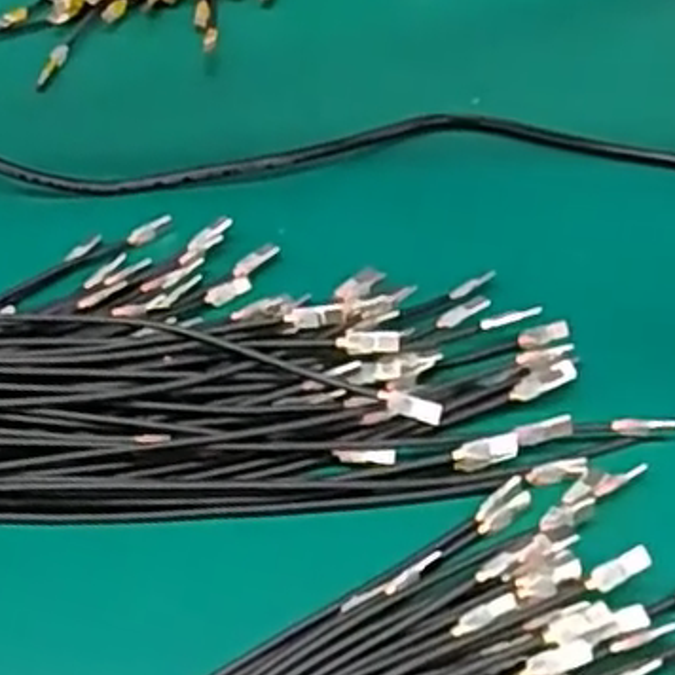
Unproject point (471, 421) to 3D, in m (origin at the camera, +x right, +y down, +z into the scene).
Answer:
(0.052, 0.033, 0.447)

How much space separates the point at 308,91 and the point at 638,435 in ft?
0.99

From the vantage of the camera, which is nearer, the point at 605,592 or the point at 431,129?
the point at 605,592

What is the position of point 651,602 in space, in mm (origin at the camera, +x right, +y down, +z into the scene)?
(107, 91, 394)

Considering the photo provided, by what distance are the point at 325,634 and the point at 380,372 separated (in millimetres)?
117

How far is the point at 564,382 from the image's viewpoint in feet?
1.50

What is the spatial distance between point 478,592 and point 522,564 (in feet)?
0.06

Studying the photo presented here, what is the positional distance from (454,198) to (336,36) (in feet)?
0.60

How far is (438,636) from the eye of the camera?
37.4 cm

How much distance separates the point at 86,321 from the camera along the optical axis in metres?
0.49

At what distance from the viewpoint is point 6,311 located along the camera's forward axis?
50.0cm

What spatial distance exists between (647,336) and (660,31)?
27.0 cm

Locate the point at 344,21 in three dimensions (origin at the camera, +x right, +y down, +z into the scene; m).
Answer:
(0.003, -0.191, 0.682)

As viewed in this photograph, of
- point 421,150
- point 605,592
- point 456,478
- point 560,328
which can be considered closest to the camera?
point 605,592

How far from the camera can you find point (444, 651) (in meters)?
0.37

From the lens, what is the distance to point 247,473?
436 millimetres

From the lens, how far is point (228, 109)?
627 millimetres

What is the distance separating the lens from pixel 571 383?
0.46m

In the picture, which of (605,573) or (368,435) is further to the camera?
(368,435)

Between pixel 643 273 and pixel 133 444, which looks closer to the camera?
pixel 133 444

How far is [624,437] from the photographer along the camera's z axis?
44.4 centimetres

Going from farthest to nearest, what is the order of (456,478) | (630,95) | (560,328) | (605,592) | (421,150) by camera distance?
(630,95), (421,150), (560,328), (456,478), (605,592)

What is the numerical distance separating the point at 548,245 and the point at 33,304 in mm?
238
